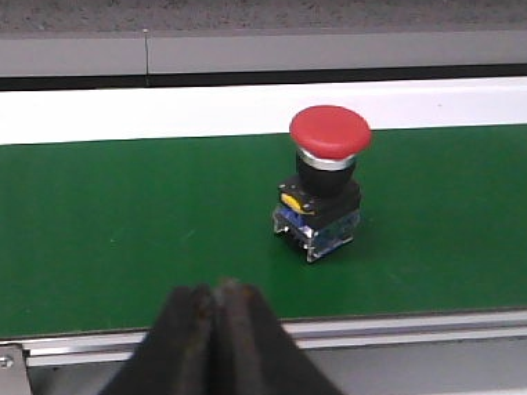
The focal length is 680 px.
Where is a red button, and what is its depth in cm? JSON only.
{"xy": [328, 130], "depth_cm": 31.8}
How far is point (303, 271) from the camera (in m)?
0.349
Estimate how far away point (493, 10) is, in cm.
56.8
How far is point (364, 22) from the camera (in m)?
0.574
